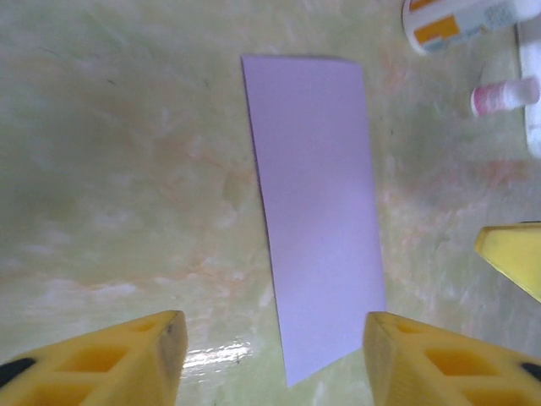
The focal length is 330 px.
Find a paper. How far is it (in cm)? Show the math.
Location: (307, 105)
Edge pixels: (301, 58), (341, 356)
Span in pixels = sqrt((341 - 301)**2 + (356 - 58)**2) = 301 px
True span ~ 20.2 cm
Distance from the camera = focal length * true span / span in pixels = 330 * 20.2 / 301 = 22.1 cm
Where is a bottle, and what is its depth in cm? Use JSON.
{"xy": [436, 24], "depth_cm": 24.8}
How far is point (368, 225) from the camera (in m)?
0.247
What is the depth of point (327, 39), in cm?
21.8
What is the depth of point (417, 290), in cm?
28.8
